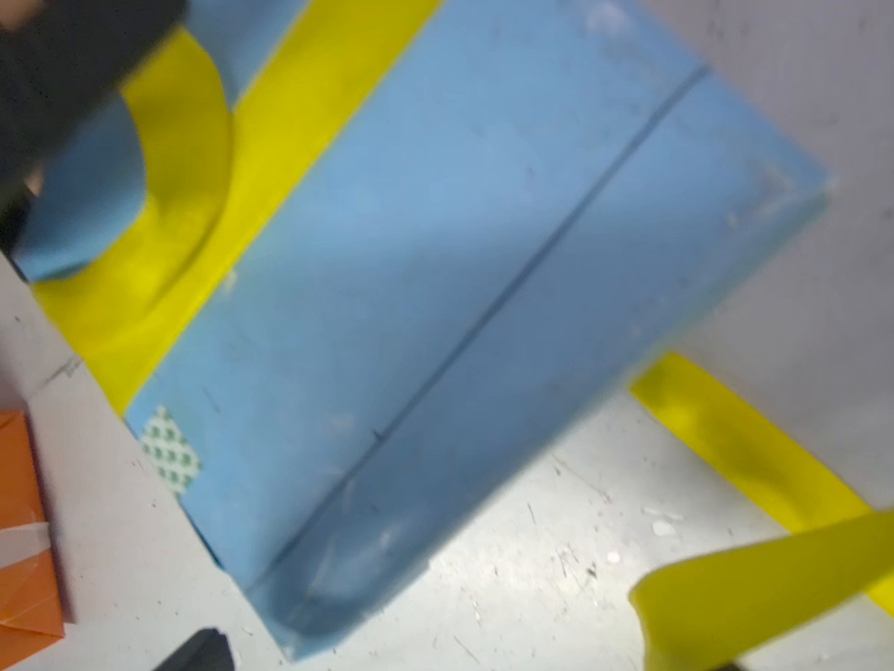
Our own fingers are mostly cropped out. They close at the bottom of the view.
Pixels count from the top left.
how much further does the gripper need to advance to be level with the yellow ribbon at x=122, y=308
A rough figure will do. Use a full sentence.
The along-axis distance from the fingertips to the yellow ribbon at x=122, y=308 works out to 4 centimetres.
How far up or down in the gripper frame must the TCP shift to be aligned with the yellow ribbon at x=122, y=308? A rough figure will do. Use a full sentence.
The gripper's vertical error to the yellow ribbon at x=122, y=308, expressed in its own frame, is 6 centimetres up.
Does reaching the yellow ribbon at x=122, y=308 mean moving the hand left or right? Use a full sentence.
To reach the yellow ribbon at x=122, y=308, the hand has to go left.
